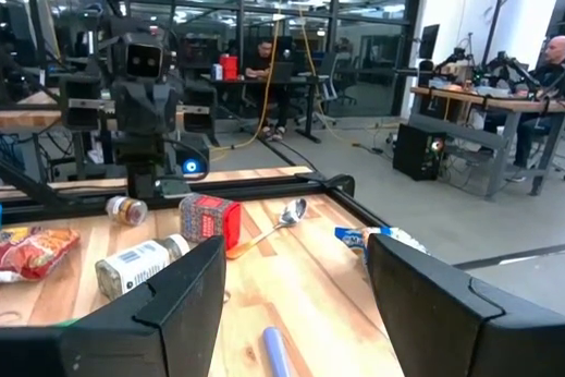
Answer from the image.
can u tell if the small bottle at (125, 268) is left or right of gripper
left
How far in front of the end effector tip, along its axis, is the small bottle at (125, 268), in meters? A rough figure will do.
0.25 m
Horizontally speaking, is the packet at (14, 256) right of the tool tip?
no
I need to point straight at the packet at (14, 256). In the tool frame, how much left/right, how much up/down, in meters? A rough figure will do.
0.31 m to the left and 0.16 m down
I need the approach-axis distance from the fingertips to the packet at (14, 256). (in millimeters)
265 mm
